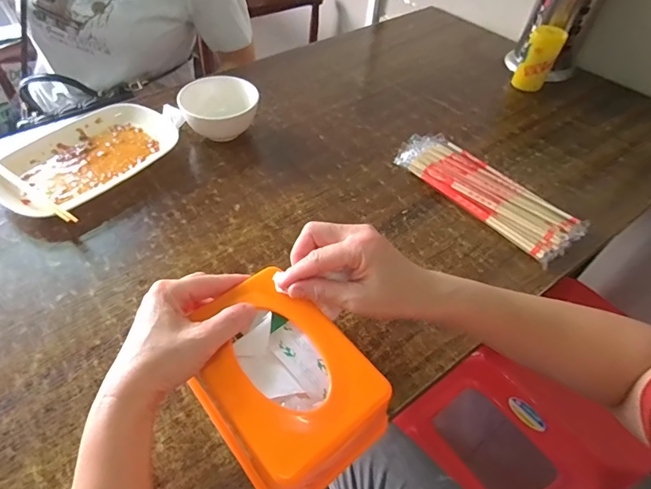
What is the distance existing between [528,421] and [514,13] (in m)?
0.84

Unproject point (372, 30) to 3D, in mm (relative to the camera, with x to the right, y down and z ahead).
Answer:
(111, -520, 1026)

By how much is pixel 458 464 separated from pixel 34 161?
94.6cm

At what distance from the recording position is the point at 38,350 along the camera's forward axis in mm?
364

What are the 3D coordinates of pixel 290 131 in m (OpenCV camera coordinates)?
(-0.053, -0.168, 0.617)

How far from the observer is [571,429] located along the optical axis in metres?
0.64

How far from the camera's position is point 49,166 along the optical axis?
514 mm

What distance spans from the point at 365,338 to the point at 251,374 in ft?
0.43

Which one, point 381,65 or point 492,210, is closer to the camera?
point 492,210

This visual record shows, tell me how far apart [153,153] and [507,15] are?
34.04 inches

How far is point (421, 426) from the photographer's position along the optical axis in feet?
3.10

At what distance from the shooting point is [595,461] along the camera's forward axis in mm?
622

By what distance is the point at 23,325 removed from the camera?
1.232 feet

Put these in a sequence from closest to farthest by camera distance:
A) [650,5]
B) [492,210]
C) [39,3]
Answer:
[492,210] < [39,3] < [650,5]

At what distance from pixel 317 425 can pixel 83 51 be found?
77.1cm

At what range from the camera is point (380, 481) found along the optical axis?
0.56 metres

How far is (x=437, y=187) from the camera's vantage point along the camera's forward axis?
21.52 inches

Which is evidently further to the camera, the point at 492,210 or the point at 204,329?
the point at 492,210

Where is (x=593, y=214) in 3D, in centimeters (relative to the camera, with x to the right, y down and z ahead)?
(33.4, -3.8, 55.8)

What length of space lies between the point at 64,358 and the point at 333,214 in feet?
1.05

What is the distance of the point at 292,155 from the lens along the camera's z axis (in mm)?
580

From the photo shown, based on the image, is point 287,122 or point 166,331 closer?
point 166,331

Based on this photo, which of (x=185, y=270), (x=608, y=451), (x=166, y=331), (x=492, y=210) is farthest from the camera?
(x=608, y=451)
